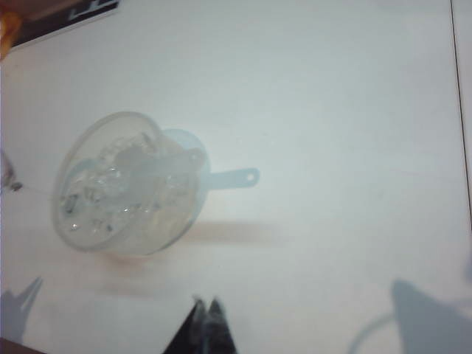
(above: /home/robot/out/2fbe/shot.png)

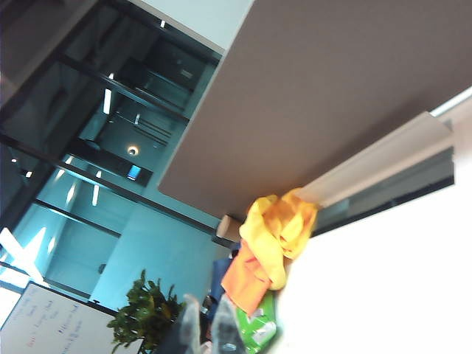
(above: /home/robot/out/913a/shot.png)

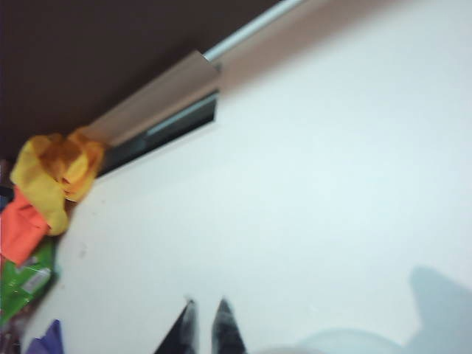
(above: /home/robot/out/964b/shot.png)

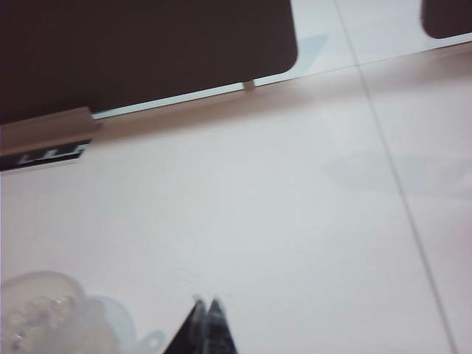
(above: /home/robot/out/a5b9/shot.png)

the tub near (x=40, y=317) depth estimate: 12 inches
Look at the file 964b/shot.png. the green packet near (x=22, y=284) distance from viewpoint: 24 inches
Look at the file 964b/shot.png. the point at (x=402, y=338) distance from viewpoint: 9 inches
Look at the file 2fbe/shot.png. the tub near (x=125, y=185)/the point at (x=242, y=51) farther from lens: the point at (x=242, y=51)
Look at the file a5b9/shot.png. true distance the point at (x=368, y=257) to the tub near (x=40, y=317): 12 inches
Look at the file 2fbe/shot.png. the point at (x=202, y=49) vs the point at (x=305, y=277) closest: the point at (x=305, y=277)
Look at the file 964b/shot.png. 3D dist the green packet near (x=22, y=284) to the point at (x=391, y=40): 27 inches
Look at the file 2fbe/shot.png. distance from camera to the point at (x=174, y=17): 21 inches
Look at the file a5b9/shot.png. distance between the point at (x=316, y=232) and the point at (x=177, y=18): 17 inches
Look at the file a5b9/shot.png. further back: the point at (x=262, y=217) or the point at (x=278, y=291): the point at (x=262, y=217)
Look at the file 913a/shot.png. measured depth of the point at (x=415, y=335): 16 inches
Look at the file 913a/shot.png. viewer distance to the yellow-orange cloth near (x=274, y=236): 31 inches
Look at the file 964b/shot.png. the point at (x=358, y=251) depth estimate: 11 inches
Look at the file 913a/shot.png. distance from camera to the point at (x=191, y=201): 41 inches
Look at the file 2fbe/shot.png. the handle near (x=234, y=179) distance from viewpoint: 14 inches
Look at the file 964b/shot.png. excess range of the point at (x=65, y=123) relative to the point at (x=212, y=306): 15 inches
